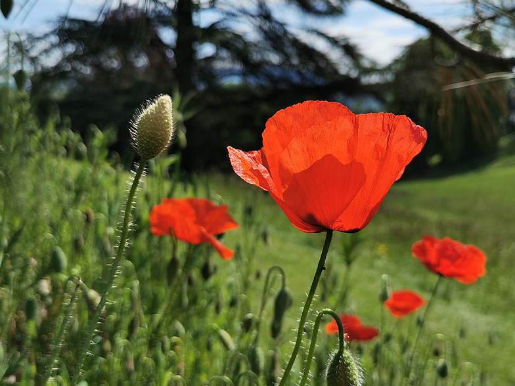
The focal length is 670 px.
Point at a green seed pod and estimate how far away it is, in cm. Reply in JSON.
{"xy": [153, 128], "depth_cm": 22.6}
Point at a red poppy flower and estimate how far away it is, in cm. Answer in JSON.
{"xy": [330, 163], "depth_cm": 23.6}
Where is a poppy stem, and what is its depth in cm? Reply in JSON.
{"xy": [111, 272], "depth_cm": 22.2}
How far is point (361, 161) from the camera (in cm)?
23.5
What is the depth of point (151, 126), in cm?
22.6
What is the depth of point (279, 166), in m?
0.24
